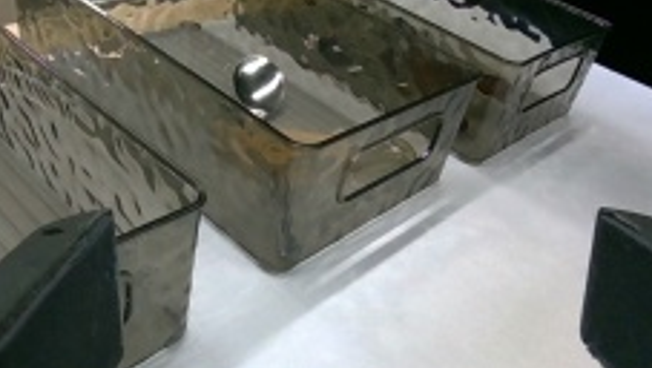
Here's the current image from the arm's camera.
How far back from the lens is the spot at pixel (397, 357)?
0.278 m.
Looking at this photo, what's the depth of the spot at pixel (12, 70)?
0.298 m.
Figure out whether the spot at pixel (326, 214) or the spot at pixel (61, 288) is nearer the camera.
The spot at pixel (61, 288).
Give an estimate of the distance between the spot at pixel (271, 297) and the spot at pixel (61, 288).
0.222 m.
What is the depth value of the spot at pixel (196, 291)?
0.285 m.
